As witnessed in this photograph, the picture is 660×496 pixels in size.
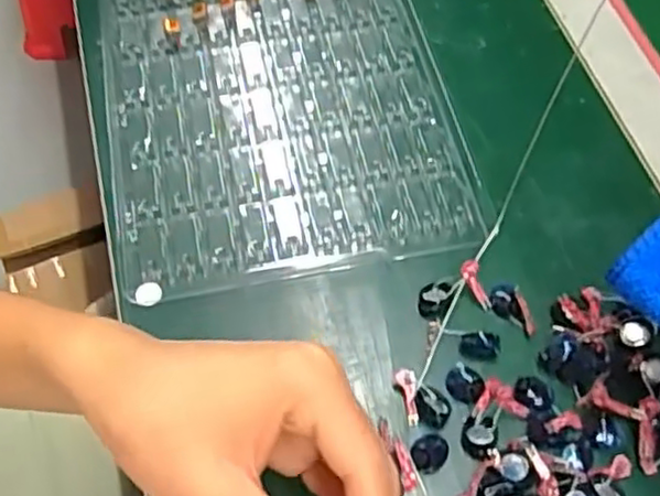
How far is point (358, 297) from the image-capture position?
0.378m

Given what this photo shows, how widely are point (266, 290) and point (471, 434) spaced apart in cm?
12.2

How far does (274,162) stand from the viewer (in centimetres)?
41.9

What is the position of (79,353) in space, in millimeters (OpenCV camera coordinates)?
(-96, 40, 282)

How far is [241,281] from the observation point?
37.7 cm

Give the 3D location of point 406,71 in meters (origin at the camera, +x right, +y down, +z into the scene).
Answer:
(0.046, -0.108, 0.458)

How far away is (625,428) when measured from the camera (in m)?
0.340

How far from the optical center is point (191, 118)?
436mm

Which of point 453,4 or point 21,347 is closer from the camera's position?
point 21,347

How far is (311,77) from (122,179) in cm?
12.9

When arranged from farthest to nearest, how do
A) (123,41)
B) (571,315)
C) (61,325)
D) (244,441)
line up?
(123,41) > (571,315) > (61,325) > (244,441)

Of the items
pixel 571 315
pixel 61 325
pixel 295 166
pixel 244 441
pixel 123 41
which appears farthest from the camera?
pixel 123 41

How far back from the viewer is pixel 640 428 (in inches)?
13.28

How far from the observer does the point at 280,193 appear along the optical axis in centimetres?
40.9

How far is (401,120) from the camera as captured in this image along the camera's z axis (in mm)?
437

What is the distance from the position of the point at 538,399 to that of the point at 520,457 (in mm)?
30

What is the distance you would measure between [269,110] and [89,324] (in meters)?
0.190

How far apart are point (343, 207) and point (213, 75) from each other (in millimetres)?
122

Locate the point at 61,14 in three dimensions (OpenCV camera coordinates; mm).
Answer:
(-503, -435, 1400)

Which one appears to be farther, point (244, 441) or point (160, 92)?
point (160, 92)

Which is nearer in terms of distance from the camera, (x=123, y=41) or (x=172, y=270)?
(x=172, y=270)

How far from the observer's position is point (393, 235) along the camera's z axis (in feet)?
1.295

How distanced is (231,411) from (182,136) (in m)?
0.215
